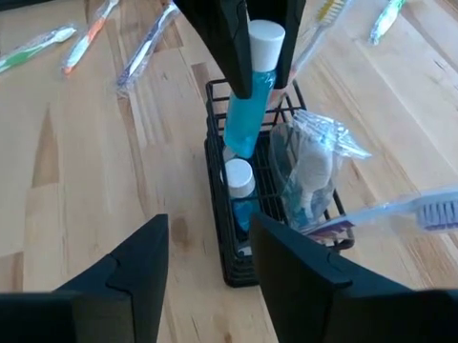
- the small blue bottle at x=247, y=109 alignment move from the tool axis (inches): right by 1, up by 1
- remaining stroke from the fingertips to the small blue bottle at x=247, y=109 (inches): 4
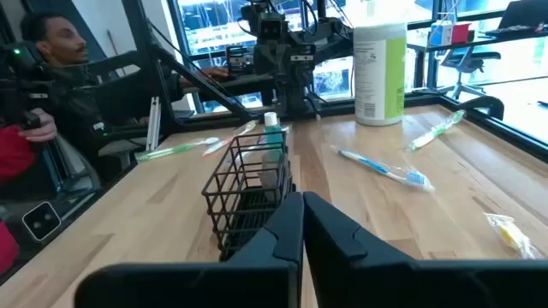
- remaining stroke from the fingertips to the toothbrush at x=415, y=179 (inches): 10
